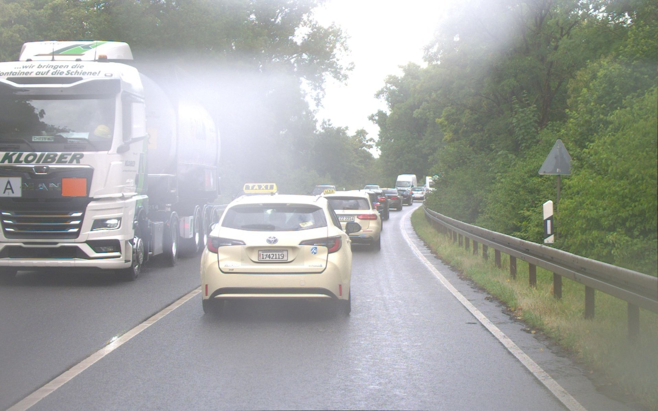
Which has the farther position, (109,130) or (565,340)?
(109,130)

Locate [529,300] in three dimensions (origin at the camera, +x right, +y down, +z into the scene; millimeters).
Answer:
(2595, 1270, 15050)

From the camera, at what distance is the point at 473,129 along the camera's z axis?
71.9 metres

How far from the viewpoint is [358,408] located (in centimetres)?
818

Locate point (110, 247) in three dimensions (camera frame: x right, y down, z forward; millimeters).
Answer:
(-3446, 739, 18749)

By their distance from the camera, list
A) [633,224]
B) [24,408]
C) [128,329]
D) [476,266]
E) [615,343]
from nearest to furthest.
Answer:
[24,408] → [615,343] → [128,329] → [633,224] → [476,266]

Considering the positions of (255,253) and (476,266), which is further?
(476,266)

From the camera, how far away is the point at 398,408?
8.21 metres

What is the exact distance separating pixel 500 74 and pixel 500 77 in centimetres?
132

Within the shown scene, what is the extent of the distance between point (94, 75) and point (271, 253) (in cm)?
746

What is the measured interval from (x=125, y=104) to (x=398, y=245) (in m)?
12.6

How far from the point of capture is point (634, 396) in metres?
8.58

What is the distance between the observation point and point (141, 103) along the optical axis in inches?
750

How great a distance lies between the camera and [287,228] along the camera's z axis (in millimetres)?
13483

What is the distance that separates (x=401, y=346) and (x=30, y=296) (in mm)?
7027

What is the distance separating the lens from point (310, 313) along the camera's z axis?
12841mm

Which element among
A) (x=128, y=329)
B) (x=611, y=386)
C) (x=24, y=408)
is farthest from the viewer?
(x=128, y=329)

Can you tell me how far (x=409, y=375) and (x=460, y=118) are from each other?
61925mm

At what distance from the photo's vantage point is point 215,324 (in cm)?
1297

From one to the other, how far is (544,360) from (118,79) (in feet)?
34.7

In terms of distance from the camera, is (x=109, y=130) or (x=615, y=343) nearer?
(x=615, y=343)

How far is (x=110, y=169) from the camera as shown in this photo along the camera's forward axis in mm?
18686

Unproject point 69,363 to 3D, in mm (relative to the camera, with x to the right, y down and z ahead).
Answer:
(-2234, 1401, 10192)
